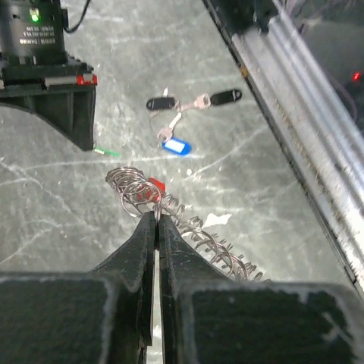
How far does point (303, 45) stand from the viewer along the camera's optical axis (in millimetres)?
458

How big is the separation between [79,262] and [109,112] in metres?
0.254

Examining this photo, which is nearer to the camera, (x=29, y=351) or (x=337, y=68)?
(x=29, y=351)

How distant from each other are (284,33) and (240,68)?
81mm

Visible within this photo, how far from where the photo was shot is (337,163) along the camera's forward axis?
41.3 cm

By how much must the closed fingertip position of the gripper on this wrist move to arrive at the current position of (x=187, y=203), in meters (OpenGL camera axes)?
(0.016, -0.012, -0.295)

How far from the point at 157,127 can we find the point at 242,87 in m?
0.145

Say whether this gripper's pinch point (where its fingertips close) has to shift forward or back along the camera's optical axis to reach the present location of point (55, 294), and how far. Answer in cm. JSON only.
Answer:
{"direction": "back", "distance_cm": 11.7}

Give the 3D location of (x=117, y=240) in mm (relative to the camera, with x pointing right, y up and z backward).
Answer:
(-101, -90, -455)

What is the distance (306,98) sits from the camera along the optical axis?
44.0cm

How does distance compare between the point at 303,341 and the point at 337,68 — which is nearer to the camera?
the point at 303,341

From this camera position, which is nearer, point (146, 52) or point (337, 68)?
point (337, 68)

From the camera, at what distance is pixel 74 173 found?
49.6 cm

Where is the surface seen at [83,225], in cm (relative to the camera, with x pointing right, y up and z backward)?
(-15.9, -7.1, -47.2)

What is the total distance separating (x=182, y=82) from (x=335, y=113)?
0.232m

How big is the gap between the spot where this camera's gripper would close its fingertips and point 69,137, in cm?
21.8

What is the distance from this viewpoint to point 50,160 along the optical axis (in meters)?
0.511

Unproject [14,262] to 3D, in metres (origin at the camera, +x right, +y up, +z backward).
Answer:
(-0.286, -0.138, -0.484)

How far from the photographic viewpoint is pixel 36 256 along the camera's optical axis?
47.8 cm

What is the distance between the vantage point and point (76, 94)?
11.49 inches

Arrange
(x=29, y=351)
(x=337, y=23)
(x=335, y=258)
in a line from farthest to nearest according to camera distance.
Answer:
(x=337, y=23) → (x=335, y=258) → (x=29, y=351)

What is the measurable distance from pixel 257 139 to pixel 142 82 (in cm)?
21.7

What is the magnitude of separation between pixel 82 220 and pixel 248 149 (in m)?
0.283

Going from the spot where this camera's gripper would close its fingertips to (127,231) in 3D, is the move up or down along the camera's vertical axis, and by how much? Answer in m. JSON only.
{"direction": "down", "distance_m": 0.056}

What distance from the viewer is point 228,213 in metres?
0.429

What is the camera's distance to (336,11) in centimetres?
46.4

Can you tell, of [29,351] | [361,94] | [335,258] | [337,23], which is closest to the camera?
[29,351]
